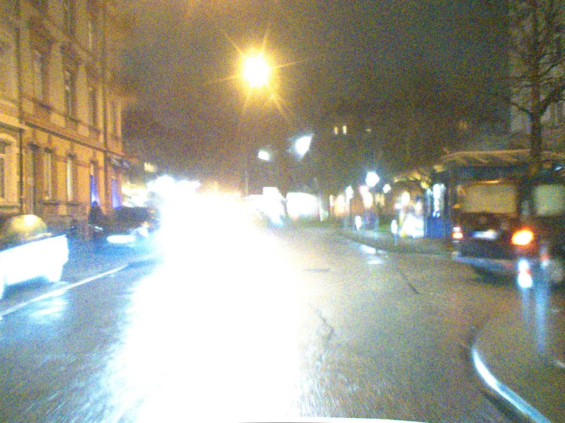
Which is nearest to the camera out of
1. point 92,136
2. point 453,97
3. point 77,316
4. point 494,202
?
point 77,316

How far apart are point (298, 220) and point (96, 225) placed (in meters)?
27.2

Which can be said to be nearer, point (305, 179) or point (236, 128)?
point (305, 179)

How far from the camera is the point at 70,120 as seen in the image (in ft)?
85.2

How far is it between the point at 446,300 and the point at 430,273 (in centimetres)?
305

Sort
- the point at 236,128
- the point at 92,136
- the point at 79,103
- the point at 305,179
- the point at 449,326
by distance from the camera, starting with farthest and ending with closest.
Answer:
the point at 236,128 > the point at 305,179 > the point at 92,136 > the point at 79,103 > the point at 449,326

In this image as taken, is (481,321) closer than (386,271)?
Yes

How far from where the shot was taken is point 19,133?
67.7ft

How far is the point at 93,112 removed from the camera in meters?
29.8

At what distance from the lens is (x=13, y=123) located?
19.7 meters

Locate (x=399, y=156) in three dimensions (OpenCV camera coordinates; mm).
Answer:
(6436, -2884, 31370)

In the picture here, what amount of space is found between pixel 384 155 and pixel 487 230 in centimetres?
2701

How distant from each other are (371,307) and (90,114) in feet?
78.7

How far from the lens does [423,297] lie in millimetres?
9318

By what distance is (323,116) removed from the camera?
160ft

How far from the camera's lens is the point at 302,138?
48.2 metres

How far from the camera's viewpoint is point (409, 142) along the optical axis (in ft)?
105

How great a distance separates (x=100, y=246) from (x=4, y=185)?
423 centimetres

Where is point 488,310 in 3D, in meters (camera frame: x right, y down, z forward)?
(3.01, 1.38, 8.35)

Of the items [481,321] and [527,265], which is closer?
[527,265]

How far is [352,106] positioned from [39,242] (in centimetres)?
4094

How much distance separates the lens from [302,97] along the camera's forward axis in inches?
1901

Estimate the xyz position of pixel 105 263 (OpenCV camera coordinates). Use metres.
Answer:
(-5.09, 1.44, 16.38)
